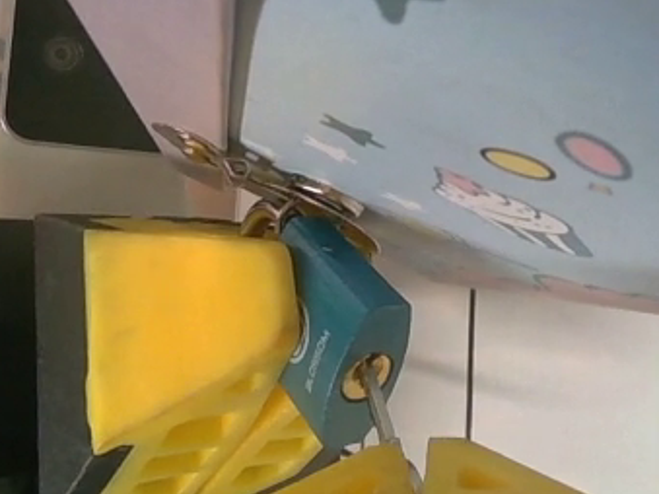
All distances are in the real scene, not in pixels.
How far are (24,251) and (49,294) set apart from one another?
0.03 metres

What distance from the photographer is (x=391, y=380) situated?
0.368 ft

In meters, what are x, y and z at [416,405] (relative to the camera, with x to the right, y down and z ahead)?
(0.036, 0.064, 0.313)

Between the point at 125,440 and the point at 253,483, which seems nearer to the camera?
the point at 125,440

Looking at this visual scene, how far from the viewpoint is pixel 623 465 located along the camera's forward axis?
0.642 feet

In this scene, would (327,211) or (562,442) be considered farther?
(562,442)

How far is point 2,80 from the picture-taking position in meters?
0.18

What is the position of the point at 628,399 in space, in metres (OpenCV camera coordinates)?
(0.078, 0.040, 0.195)

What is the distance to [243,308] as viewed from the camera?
0.11 metres

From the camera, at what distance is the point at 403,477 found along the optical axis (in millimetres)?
81

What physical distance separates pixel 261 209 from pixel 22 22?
8.9 centimetres

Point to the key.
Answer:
[380,413]

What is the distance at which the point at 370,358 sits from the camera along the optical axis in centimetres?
10.7

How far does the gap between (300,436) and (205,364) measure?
0.03m

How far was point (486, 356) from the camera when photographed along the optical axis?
0.866ft

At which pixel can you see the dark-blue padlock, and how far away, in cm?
(329, 314), 10.6 cm

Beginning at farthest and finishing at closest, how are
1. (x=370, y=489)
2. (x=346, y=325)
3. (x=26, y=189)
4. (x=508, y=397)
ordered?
1. (x=508, y=397)
2. (x=26, y=189)
3. (x=346, y=325)
4. (x=370, y=489)

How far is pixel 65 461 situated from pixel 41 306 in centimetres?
2.9

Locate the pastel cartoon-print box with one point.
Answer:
(617, 20)

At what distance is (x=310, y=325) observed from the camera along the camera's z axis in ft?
0.36
